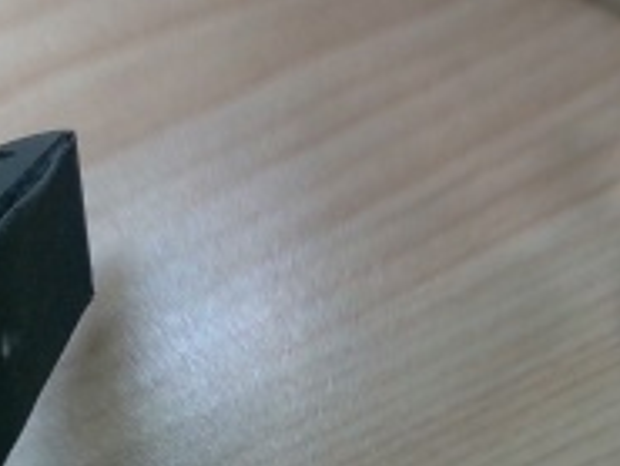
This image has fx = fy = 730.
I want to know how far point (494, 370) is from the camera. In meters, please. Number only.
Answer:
0.12
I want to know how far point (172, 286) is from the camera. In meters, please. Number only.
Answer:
0.12
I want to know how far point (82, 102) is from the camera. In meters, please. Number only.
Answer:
0.13
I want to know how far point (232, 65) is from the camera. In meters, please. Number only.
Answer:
0.13
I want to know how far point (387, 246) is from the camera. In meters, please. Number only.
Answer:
0.12
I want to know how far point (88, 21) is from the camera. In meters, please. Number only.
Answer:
0.14
